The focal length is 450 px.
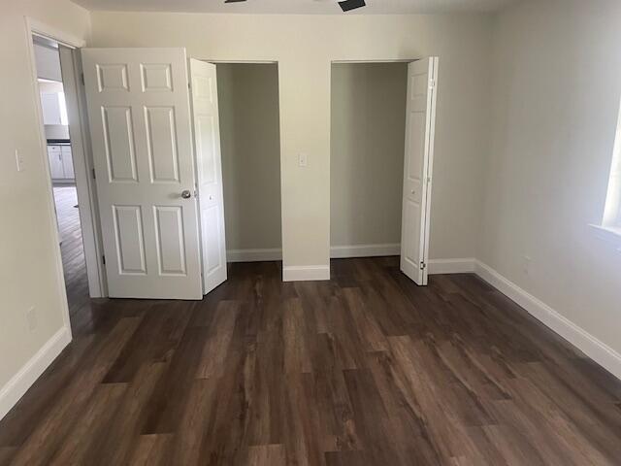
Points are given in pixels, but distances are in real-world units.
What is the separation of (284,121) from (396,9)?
4.45 feet

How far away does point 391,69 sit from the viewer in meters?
4.95

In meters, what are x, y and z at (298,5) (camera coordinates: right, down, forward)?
(-0.10, -1.85, 3.66)

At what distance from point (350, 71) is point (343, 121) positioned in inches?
21.2

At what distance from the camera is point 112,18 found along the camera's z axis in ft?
12.6

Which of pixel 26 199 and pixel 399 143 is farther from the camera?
pixel 399 143

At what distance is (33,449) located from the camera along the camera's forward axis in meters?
2.18

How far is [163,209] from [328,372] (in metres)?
2.02

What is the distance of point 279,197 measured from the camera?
5141mm

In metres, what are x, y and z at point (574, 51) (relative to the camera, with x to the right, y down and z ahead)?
(1.80, -1.23, 3.07)

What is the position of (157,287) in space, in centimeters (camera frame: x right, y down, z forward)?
(-137, 49, 403)

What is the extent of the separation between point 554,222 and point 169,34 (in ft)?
11.5

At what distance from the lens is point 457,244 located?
4645 millimetres

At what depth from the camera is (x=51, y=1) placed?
3.13m

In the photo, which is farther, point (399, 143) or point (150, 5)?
point (399, 143)

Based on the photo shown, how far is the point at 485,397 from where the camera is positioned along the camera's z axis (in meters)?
2.57

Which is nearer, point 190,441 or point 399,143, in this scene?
point 190,441

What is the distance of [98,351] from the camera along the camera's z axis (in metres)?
3.14

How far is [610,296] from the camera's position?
2.81m

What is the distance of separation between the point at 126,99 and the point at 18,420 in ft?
7.98

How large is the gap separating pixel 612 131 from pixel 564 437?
1.82m

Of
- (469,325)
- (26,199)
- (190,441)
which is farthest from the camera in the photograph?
(469,325)

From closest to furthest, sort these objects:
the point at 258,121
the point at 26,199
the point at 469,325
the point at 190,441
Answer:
1. the point at 190,441
2. the point at 26,199
3. the point at 469,325
4. the point at 258,121
